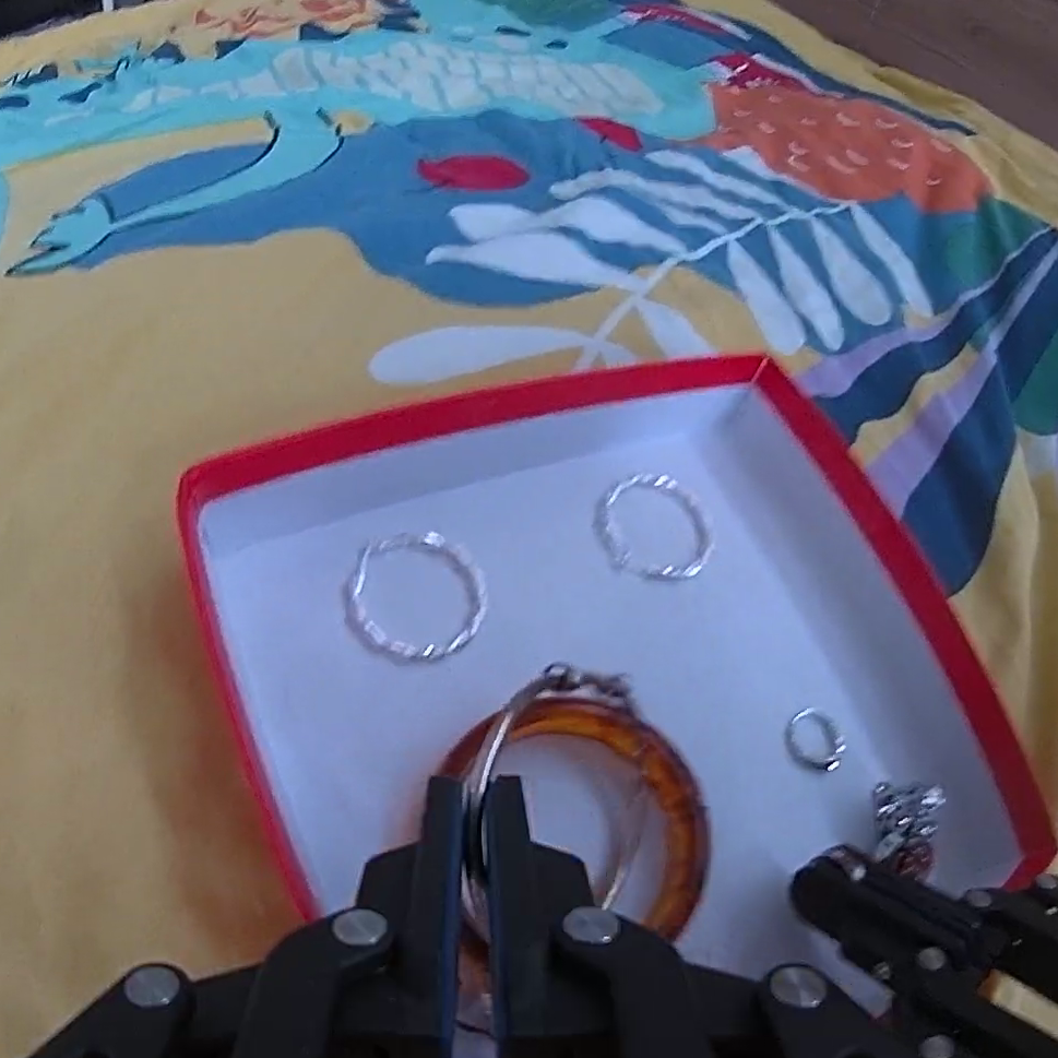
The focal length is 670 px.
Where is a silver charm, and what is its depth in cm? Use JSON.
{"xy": [431, 542], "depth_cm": 19.8}
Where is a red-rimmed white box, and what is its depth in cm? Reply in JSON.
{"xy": [813, 601], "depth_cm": 21.1}
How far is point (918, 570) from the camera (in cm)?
18.4
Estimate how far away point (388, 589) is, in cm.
18.9
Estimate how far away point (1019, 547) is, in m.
0.223
